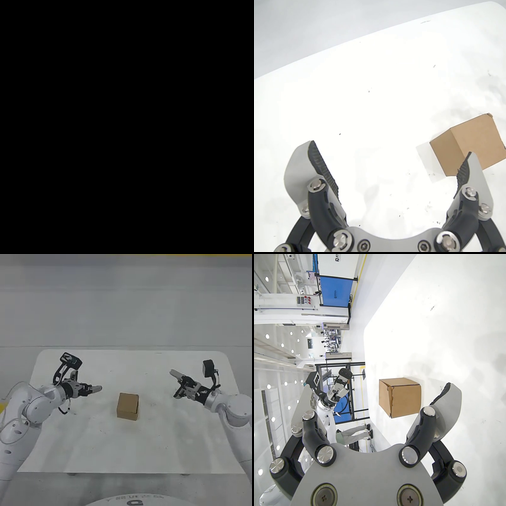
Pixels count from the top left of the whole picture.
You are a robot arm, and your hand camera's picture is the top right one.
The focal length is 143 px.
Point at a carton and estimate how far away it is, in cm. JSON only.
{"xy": [472, 144], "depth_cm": 21.7}
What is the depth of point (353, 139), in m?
0.274
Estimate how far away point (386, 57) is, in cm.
32.6
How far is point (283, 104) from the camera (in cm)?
26.1
